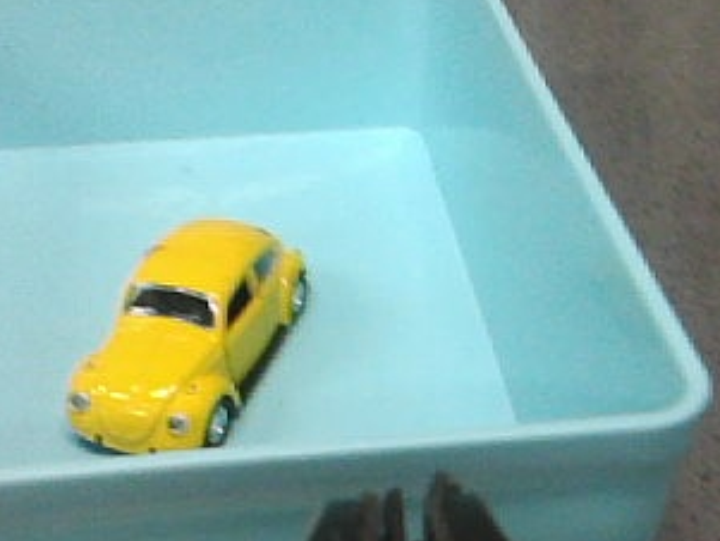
**In the actual world, the beetle at column 187, row 333 is how far from the point at column 670, row 128?**
0.281 m.

**Looking at this photo, what's the depth of the point at column 168, row 197?**
0.485 m.

**From where this photo was taken, how far away is the beetle at column 187, row 333?**
0.354 m.

**camera to the point at column 283, row 180 distance pls**
0.494 m.

